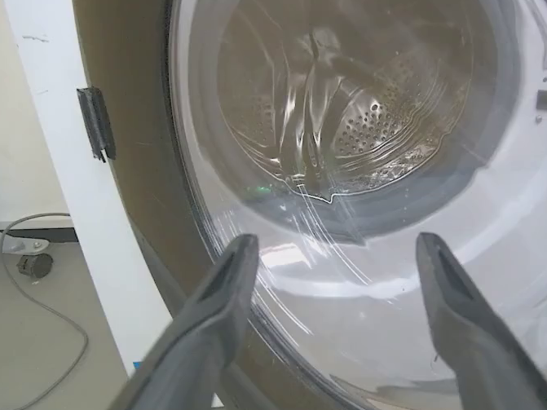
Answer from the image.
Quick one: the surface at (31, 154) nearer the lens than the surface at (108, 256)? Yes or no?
No

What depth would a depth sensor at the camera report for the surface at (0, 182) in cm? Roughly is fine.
104 centimeters

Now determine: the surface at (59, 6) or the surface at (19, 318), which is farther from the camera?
The surface at (19, 318)

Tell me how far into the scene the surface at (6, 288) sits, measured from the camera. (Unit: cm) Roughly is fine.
98 centimeters

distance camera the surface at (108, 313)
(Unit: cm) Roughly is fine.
52 centimeters

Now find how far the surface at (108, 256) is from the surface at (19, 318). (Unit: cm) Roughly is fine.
55 centimeters

